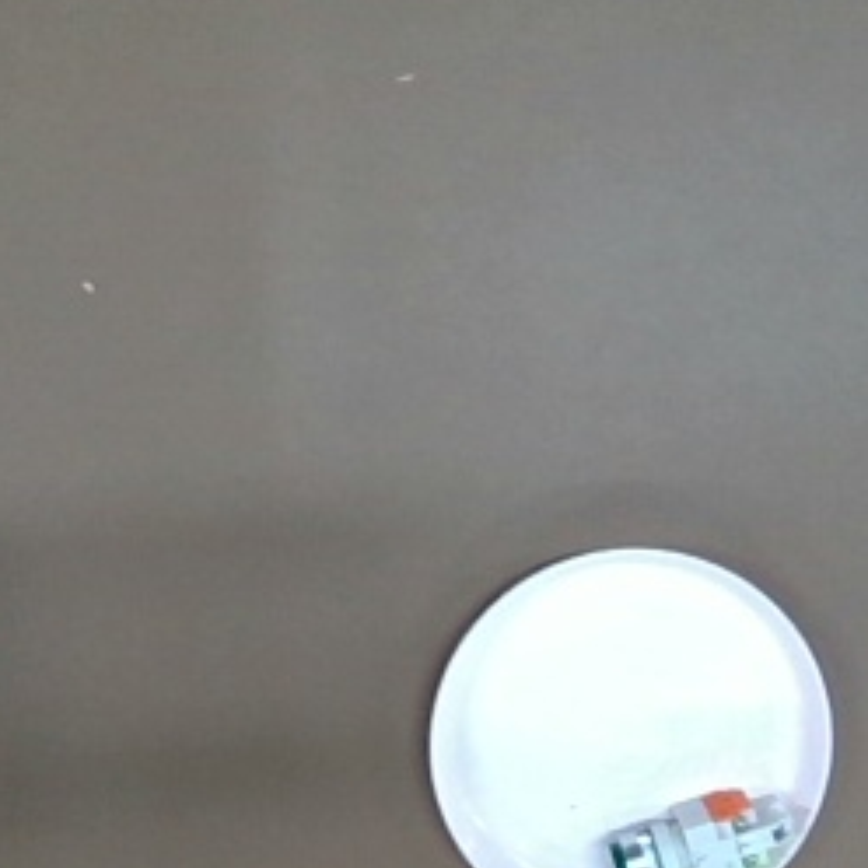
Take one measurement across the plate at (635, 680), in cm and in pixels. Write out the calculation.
Real size ≈ 18.5 cm
Opposite edges: (432, 743), (831, 743)
Apparent size = 831 - 432 = 399 px
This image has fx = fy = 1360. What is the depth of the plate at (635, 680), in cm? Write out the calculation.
Depth = focal length · real size / apparent size = 1360 · 18.5 / 399 = 63.1 cm
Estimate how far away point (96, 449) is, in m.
0.618
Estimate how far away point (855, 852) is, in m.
0.650
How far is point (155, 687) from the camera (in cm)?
63.7
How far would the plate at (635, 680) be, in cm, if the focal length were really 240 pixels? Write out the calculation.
Depth = focal length · real size / apparent size = 240 · 18.5 / 399 = 11.1 cm
